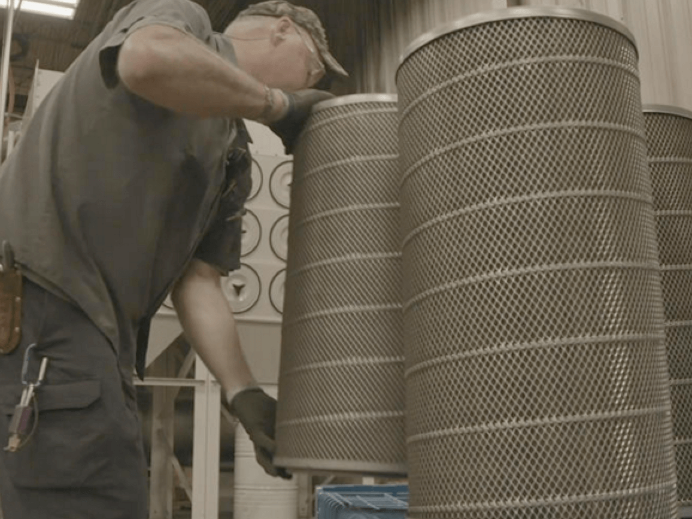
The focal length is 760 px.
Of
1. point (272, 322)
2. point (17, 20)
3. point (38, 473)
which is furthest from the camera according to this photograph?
point (17, 20)

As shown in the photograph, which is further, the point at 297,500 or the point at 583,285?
the point at 297,500

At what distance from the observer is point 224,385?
66.9 inches

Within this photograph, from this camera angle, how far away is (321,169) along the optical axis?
1.51 meters

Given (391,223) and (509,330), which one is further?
(391,223)

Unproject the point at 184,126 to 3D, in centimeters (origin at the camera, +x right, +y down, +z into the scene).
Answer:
(-32, -27, 151)

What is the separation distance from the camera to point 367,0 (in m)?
8.94

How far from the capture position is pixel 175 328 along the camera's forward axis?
4.83 m

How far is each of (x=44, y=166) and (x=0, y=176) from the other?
184mm

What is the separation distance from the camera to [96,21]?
10.3 metres

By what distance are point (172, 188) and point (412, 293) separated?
61 cm

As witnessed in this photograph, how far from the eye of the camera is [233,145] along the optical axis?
1728 millimetres

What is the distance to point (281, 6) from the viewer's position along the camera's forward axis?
5.55ft

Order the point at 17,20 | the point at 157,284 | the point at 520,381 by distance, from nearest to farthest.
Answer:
1. the point at 520,381
2. the point at 157,284
3. the point at 17,20

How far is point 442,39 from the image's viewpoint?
1.16m

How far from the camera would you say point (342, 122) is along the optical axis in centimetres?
150

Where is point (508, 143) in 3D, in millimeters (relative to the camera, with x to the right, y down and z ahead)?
(231, -164, 1070)

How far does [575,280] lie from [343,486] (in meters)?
1.08

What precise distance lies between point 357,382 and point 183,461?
6.64m

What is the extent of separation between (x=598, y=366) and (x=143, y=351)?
108 centimetres

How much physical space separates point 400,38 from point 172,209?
276 inches

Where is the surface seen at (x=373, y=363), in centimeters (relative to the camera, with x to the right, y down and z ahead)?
(5, 19, 140)

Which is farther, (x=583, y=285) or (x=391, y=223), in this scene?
(x=391, y=223)
